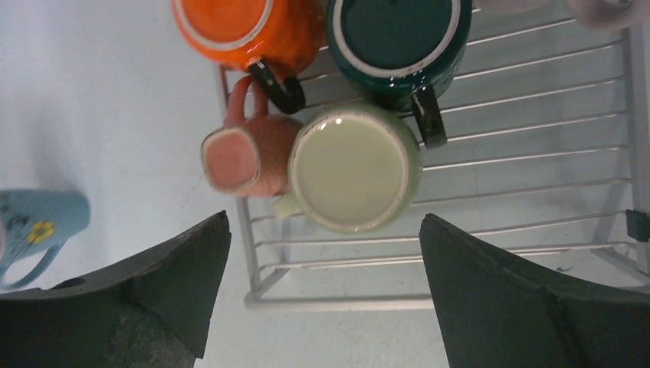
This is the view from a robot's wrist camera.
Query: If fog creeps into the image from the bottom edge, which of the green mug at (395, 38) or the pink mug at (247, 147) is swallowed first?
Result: the pink mug
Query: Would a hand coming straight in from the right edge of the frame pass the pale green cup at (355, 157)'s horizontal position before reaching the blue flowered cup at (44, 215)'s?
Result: yes
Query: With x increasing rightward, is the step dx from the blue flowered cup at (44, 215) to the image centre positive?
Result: yes
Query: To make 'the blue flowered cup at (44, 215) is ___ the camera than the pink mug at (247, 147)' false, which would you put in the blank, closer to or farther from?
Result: closer to
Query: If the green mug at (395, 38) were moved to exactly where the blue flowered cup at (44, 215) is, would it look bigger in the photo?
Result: no
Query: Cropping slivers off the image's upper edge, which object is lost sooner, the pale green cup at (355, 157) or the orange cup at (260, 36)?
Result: the orange cup
